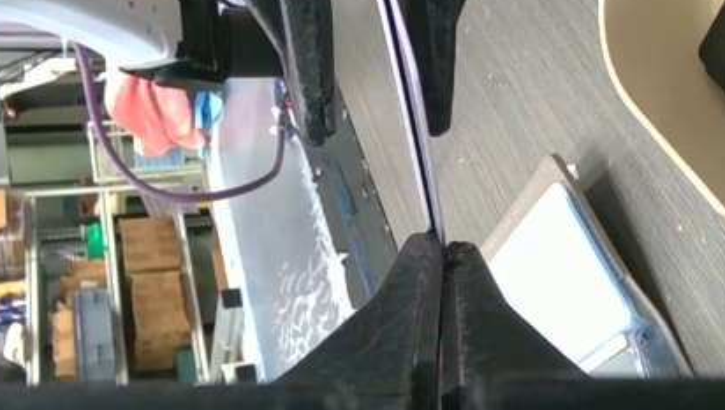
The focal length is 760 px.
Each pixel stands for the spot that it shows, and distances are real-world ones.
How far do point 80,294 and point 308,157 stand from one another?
367.3 cm

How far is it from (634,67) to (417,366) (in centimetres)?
16.6

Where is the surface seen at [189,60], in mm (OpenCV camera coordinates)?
(-140, -119, 642)

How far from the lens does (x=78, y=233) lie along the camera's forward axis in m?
4.523

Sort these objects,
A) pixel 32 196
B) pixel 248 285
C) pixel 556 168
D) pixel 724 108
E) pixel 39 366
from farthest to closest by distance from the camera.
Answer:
pixel 32 196, pixel 39 366, pixel 248 285, pixel 556 168, pixel 724 108

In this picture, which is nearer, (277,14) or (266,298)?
(277,14)

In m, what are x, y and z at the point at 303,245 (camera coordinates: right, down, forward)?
(-0.053, 0.038, 0.742)

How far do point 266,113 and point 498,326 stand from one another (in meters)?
0.772

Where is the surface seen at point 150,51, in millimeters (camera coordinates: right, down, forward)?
(-162, -119, 609)

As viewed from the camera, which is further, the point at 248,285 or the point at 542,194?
the point at 248,285

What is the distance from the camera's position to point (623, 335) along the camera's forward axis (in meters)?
0.271

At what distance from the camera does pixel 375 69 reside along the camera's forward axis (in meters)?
0.532

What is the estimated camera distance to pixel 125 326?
13.561ft

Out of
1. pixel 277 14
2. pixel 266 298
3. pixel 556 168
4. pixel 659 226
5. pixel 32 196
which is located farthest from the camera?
pixel 32 196

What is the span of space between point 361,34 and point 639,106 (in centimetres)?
36.2

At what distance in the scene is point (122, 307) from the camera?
4.141m

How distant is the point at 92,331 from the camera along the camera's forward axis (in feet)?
13.148

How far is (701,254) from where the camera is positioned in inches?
9.83

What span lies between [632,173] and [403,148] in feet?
0.755

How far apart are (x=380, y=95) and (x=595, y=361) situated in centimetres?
28.6

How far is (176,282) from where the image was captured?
4.352 meters

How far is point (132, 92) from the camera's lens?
120.5 cm

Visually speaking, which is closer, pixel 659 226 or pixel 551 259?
pixel 659 226
